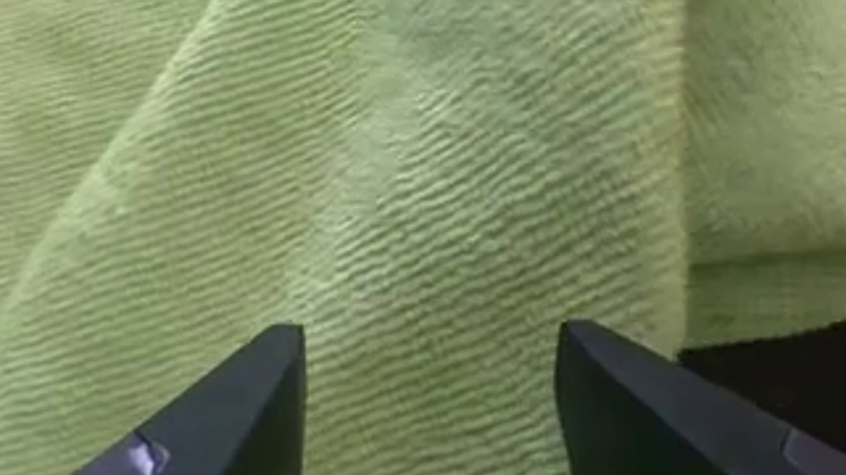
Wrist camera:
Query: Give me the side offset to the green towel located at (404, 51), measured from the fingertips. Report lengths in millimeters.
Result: 6 mm to the left
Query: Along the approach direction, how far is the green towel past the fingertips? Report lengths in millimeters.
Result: 39 mm
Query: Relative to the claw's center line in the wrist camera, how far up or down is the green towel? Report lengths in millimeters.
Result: 34 mm up
